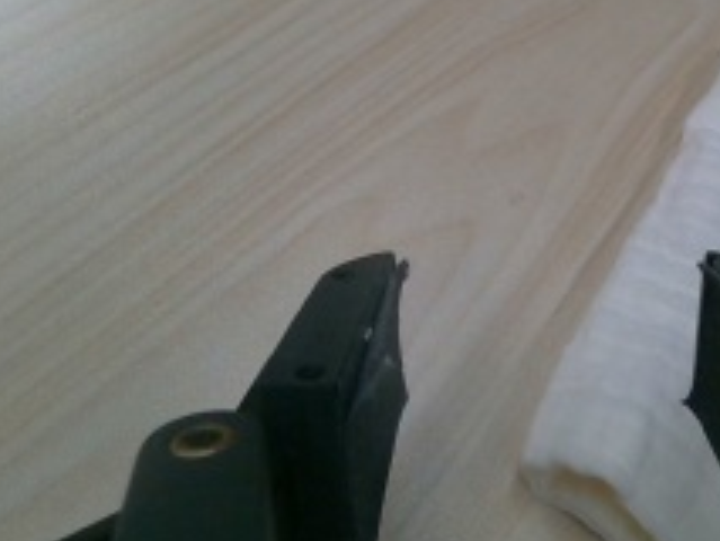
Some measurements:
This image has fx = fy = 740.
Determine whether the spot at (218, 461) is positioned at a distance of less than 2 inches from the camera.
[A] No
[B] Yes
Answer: [A]
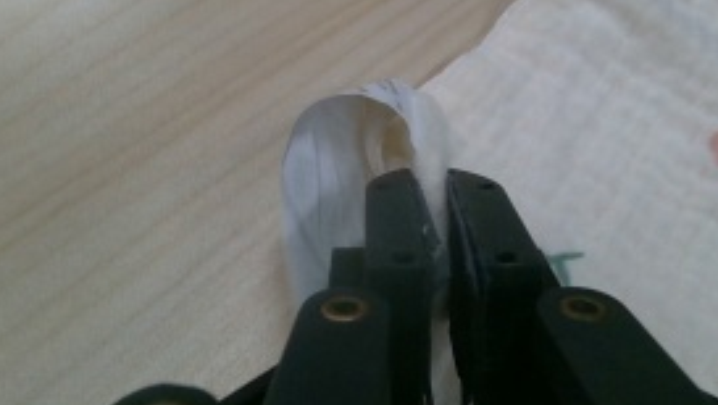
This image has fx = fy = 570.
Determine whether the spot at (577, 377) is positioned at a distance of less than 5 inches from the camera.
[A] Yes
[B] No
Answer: [A]
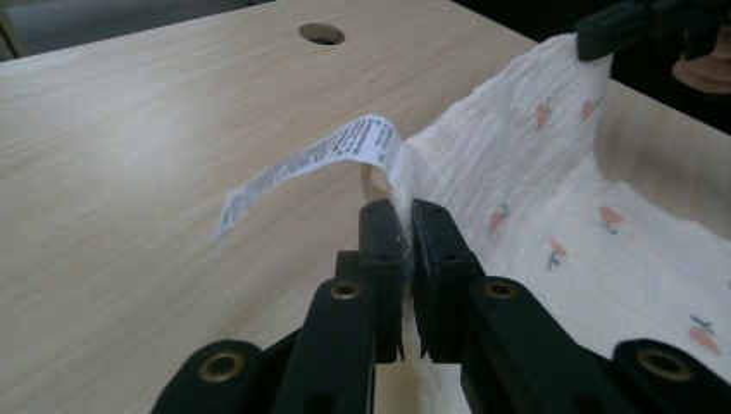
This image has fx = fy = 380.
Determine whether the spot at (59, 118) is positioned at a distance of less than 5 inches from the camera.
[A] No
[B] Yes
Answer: [A]
